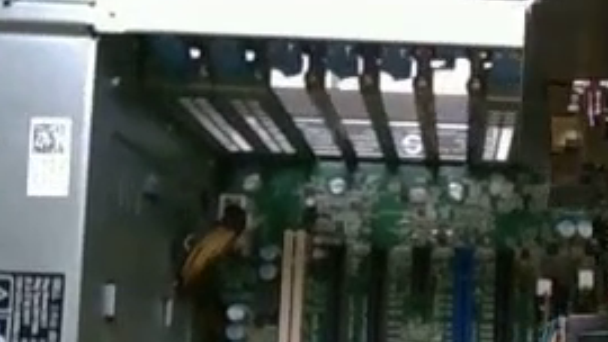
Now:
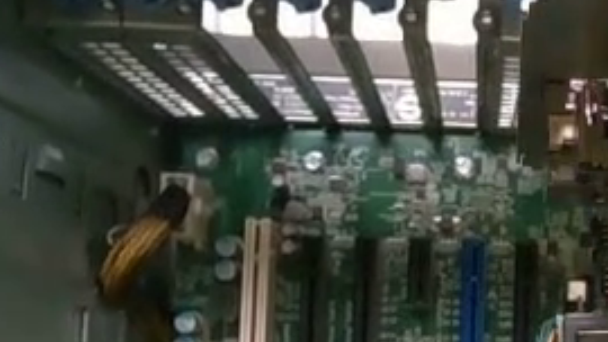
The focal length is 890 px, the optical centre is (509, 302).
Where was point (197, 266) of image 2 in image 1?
[244, 268]
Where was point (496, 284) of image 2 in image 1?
[481, 283]
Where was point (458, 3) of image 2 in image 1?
[455, 72]
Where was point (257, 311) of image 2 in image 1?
[294, 303]
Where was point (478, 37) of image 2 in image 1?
[469, 95]
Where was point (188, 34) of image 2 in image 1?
[259, 94]
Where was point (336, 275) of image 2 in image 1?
[354, 276]
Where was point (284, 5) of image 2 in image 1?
[330, 73]
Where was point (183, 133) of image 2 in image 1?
[234, 164]
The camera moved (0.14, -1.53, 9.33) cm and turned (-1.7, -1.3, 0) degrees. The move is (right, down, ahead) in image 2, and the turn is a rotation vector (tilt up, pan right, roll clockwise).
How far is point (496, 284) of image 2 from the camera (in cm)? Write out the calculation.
Match in image 1: (481, 283)
Lens distortion: small
With the camera's turn undone = (481, 283) rotated by (1.7, 1.3, 0) degrees = (501, 257)
Shift in y = 257 − 284 = -27 px
Pixels from centre = 257 − 302 = -45 px
Depth = (focal length × move down − pixels from centre × move ahead) ÷ shift = (890 × (-1.53) − (-45) × 9.33) ÷ (-27) = (-1361.7 − (-419.85)) ÷ (-27) = -941.85 ÷ (-27) = 34.9 cm
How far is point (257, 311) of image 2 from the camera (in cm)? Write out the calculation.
Match in image 1: (294, 303)
Lens distortion: small
With the camera's turn undone = (294, 303) rotated by (1.7, 1.3, 0) degrees = (315, 277)
Shift in x = 315 − 257 = 58 px
Pixels from centre = 315 − 509 = -194 px
Depth = (focal length × move right − pixels from centre × move ahead) ÷ shift = (890 × 0.14 − (-194) × 9.33) ÷ 58 = (124.6 − (-1810.02)) ÷ 58 = 1934.62 ÷ 58 = 33.4 cm
